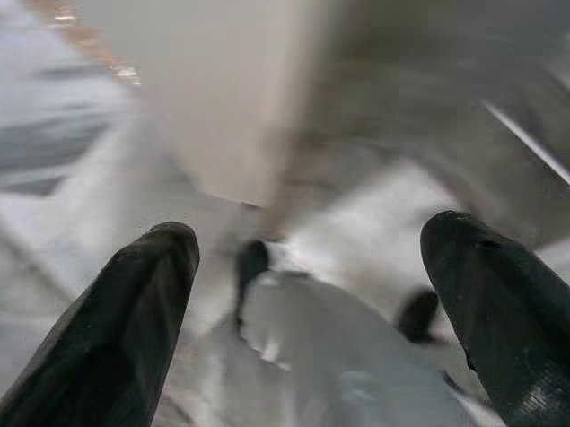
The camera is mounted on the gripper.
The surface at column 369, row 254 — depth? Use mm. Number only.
727
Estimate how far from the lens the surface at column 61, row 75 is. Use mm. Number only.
836
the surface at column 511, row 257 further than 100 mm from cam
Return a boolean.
False
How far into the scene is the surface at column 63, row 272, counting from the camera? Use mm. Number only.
659
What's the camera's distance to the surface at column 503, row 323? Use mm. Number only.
69
